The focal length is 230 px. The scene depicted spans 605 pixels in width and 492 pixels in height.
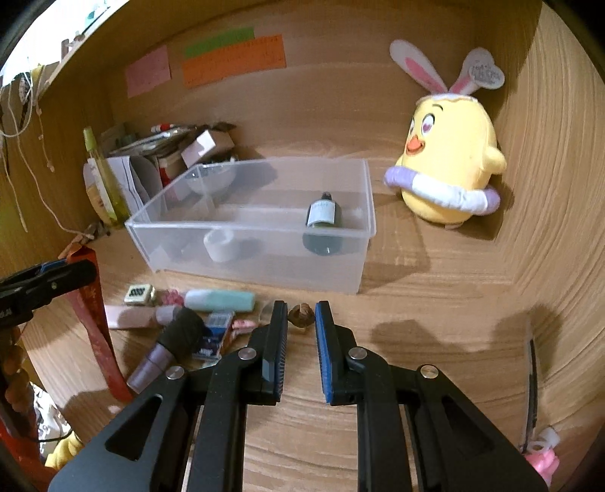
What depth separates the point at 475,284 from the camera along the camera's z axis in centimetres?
19.8

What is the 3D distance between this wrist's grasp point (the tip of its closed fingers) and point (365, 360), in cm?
6.0

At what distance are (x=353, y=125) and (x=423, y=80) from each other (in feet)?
0.478

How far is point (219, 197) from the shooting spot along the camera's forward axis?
0.360 m

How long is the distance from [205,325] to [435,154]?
295mm

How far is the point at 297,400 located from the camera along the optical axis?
0.144 metres

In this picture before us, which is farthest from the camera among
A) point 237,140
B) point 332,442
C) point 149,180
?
point 237,140

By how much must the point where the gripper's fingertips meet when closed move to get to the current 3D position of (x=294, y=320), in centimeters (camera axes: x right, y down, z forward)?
(-0.3, 0.3, -0.1)

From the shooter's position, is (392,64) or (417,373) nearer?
(417,373)

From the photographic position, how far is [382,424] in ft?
0.147

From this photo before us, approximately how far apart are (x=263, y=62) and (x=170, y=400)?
0.436 meters

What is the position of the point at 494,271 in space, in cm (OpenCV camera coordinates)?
(23.4, 2.4, 20.6)

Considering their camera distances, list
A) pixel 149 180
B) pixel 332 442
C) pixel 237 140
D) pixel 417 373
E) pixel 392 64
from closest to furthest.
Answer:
pixel 417 373
pixel 332 442
pixel 392 64
pixel 149 180
pixel 237 140

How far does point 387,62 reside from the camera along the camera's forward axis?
254 mm

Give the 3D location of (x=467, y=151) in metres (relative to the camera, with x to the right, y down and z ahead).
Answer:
(0.183, -0.108, 0.187)

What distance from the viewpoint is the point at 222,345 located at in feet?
0.560

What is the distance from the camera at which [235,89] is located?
0.336m

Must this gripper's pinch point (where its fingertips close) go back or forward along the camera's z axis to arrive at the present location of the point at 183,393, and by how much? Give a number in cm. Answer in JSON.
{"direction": "back", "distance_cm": 7.3}

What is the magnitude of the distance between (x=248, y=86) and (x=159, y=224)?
0.967ft

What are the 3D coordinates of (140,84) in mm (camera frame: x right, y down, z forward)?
(-355, -375, 333)

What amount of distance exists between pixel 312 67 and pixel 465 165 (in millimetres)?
275

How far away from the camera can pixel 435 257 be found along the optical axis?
0.238 metres

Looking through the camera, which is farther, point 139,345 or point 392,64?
point 392,64

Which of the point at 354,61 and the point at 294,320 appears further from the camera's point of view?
the point at 354,61

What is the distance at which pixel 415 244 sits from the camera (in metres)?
0.258

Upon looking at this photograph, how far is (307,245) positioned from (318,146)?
0.269m

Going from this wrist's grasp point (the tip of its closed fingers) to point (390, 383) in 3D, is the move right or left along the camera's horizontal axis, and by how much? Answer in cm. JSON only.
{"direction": "right", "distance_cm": 2.8}
